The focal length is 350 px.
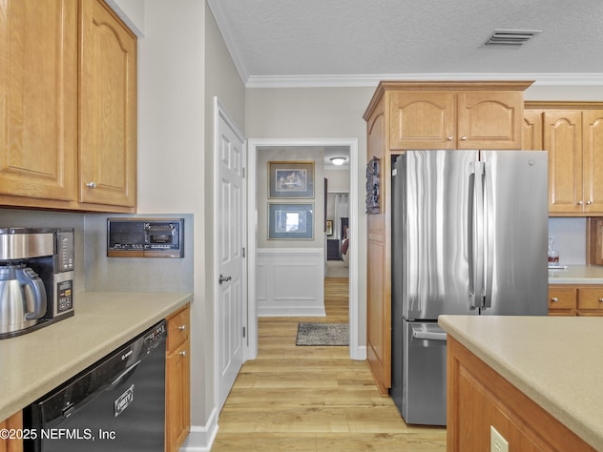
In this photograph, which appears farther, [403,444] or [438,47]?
[438,47]

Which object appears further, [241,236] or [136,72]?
[241,236]

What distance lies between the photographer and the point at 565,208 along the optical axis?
2.96m

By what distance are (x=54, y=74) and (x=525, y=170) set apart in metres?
2.49

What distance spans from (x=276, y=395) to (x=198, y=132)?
1.90 meters

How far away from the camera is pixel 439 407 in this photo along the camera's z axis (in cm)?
218

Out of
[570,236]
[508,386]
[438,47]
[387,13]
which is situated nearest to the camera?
[508,386]

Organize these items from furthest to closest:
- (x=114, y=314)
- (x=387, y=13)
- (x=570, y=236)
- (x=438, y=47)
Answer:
(x=570, y=236) > (x=438, y=47) > (x=387, y=13) > (x=114, y=314)

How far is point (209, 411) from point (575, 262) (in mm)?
3414

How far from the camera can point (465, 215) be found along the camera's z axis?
220cm

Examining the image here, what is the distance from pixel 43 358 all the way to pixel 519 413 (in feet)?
4.12

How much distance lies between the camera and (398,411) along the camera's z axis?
238cm

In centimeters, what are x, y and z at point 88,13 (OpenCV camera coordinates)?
(-91, -90, 151)

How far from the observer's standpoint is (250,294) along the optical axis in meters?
3.27

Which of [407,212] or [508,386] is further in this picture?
[407,212]

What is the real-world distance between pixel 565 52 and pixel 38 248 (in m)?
3.70

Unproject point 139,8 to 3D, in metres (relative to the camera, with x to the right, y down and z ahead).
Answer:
(-0.87, -1.17, 1.91)

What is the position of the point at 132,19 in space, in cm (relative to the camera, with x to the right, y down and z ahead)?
(-87, -106, 183)

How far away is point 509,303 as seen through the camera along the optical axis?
2.21m

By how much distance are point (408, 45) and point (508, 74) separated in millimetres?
1188

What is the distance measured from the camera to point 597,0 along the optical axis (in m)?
2.13

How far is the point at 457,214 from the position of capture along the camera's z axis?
2.21 meters

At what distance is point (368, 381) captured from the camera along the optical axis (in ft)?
9.24
